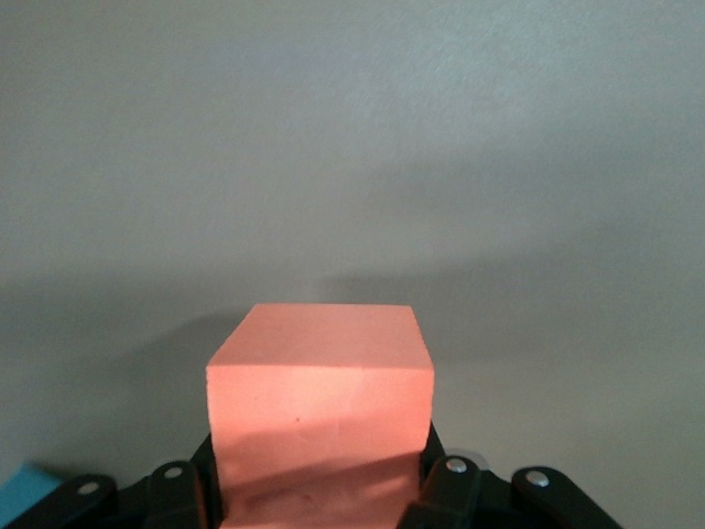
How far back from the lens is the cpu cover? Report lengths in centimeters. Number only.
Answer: Cpu cover not visible
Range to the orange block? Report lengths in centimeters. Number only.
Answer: 11.7
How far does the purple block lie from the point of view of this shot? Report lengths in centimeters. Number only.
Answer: Not in this picture
